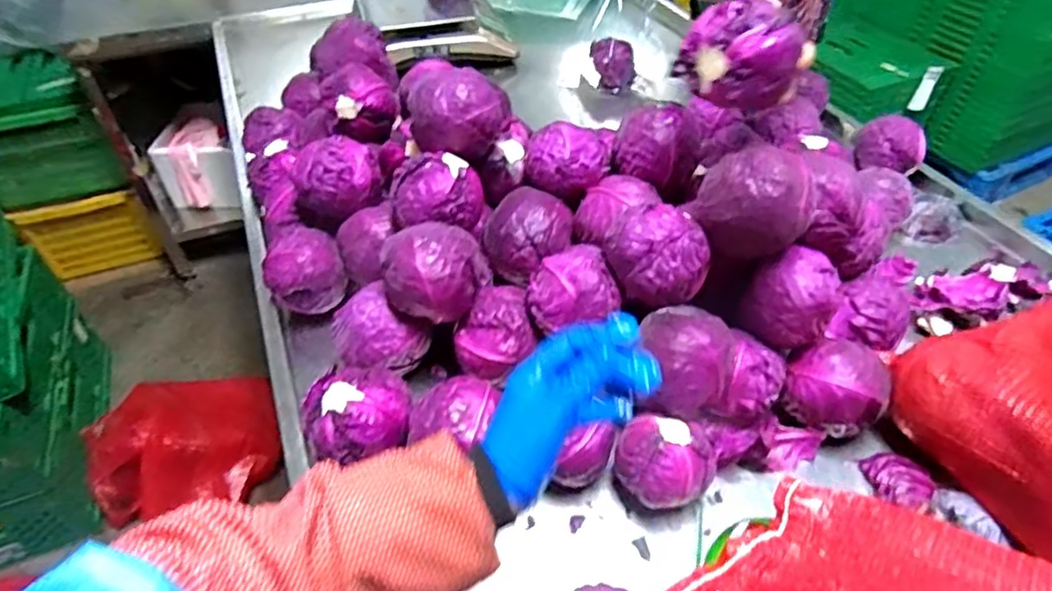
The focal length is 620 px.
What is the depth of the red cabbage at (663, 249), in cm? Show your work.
Opposite edges: (603, 252), (711, 252)
Real span ≈ 11.9 cm
Span in the image = 711 − 603 = 108 px
Distance = focal length × real span / span in the image = 620 × 11.9 / 108 = 68.3 cm
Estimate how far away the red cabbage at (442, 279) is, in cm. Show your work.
Opposite edges: (380, 272), (492, 273)
Real span ≈ 13.5 cm
Span in the image = √((492 − 380)² + (273 − 272)²) = 112 px
Distance = focal length × real span / span in the image = 620 × 13.5 / 112 = 74.7 cm
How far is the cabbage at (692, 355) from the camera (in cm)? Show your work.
Opposite edges: (686, 305), (686, 419)
Real span ≈ 11.9 cm
Span in the image = 419 − 305 = 114 px
Distance = focal length × real span / span in the image = 620 × 11.9 / 114 = 64.7 cm
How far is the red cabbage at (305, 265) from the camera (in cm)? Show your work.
Opposite edges: (305, 226), (305, 315)
Real span ≈ 12.4 cm
Span in the image = 315 − 226 = 89 px
Distance = focal length × real span / span in the image = 620 × 12.4 / 89 = 86.4 cm
